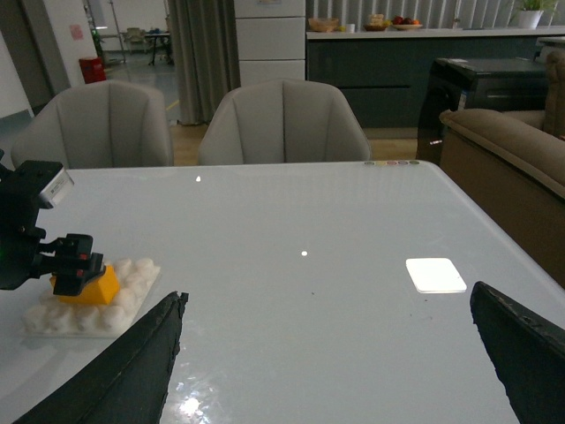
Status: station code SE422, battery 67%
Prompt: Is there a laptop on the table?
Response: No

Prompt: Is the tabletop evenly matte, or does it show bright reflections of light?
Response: It shows bright reflections

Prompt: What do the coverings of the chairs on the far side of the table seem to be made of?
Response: Fabric

Prompt: What's the as-the-crow-flies distance from the brown sofa seen at (513, 150) to pixel (229, 321), in millimeters?
Response: 1229

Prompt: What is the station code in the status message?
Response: SE422

